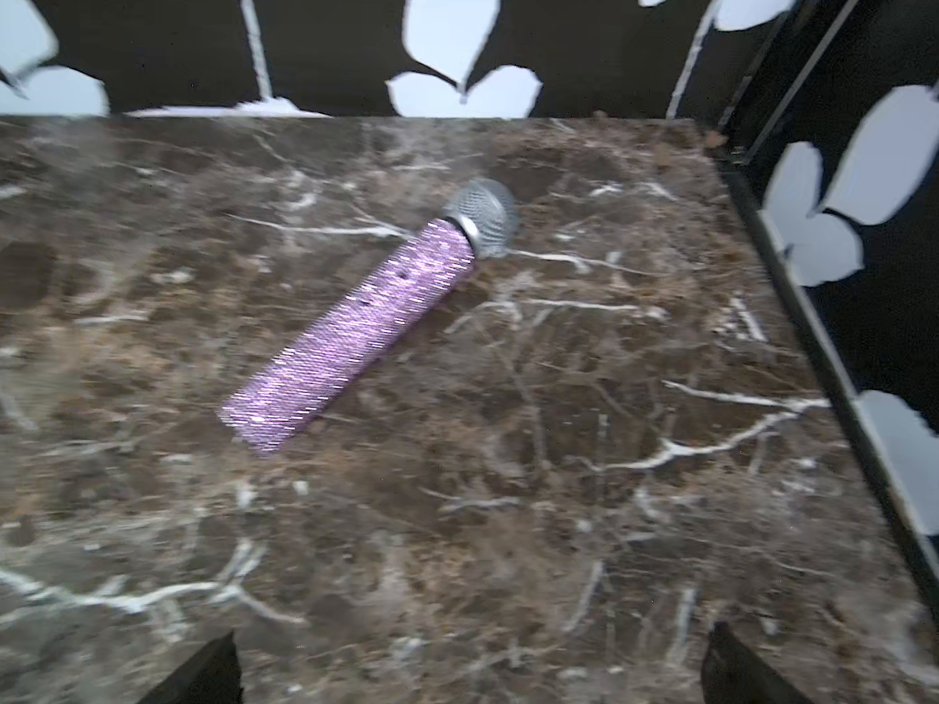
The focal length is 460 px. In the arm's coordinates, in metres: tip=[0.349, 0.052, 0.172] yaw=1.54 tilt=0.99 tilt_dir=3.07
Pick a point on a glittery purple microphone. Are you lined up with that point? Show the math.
Glittery purple microphone: at (354, 333)
Going straight down, the gripper lands at: (442, 672)
Error right in the image ≈ -0.059 m
Error up in the image ≈ 0.160 m
Image right, in the arm's axes = (cos(yaw), sin(yaw)) = (cos(1.54), sin(1.54)) = (0.031, 1.000)
Image up, in the arm's axes = (-sin(yaw), cos(yaw)) = (-1.000, 0.031)
Move = error right × image right + error up × image up = -0.059 × (0.031, 1.000) + 0.160 × (-1.000, 0.031) = (-0.162, -0.054) m
Goal = tip + move = (0.349, 0.052) + (-0.162, -0.054) = (0.187, -0.002) m
Length of the move = √((-0.162)² + (-0.054)²) = 0.171 m
Lined up (within 0.02 m)? 0.171 ≥ 0.02, so no
